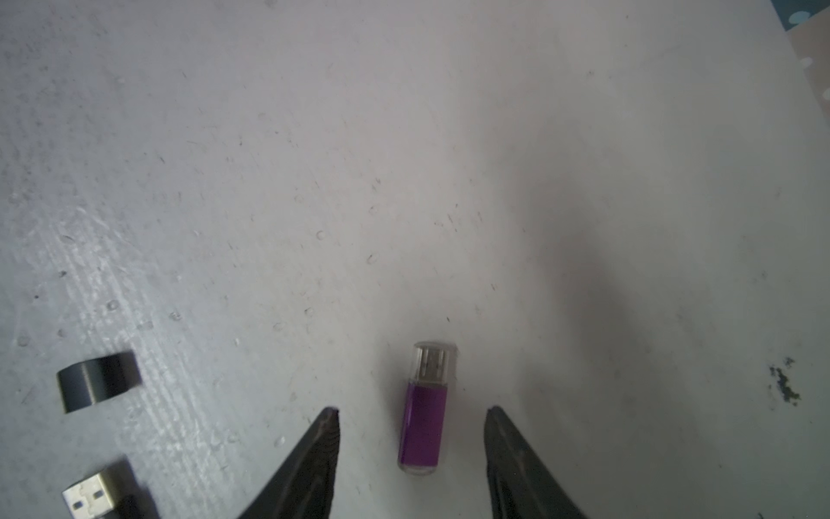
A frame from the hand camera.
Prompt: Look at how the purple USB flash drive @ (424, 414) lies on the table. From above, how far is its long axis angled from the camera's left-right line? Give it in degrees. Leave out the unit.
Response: 77

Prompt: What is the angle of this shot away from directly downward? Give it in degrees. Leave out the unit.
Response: 14

